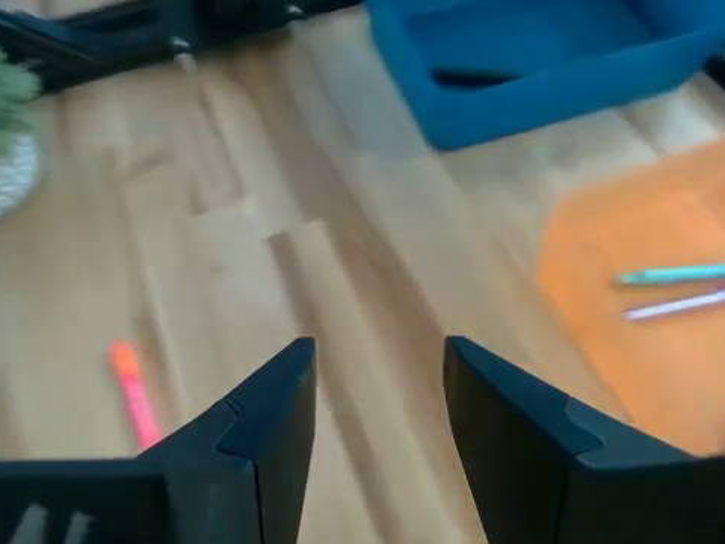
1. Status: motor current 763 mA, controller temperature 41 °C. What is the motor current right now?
763 mA.
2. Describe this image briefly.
A gripper's two dark jaws reach over a wooden surface holding a blue container, a flat orange item with two thin pen-like objects on it, a pink pen-like object with an orange end, and part of a plant.
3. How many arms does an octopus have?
An octopus has eight arms.
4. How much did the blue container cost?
I can't tell its price from the photo.
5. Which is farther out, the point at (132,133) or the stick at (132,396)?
The point at (132,133).
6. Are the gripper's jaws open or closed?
The jaws are open.
